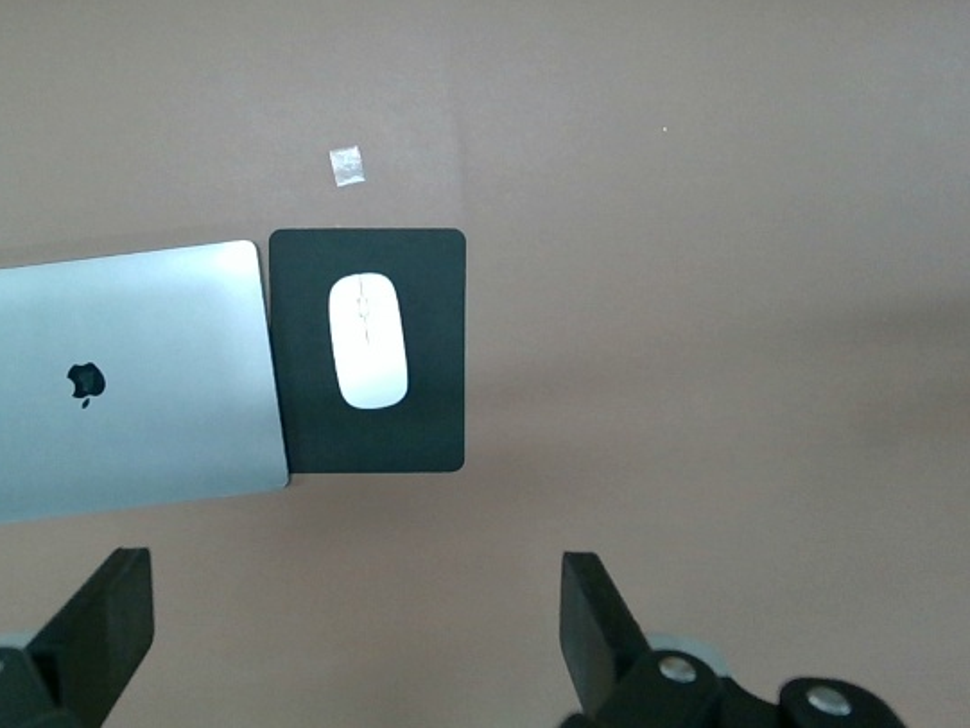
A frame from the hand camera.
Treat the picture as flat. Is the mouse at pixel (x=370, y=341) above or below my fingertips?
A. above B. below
A.
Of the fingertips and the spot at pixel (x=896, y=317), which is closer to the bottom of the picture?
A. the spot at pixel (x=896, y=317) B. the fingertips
B.
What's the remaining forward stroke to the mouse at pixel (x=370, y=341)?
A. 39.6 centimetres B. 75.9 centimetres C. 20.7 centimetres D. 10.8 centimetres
A.
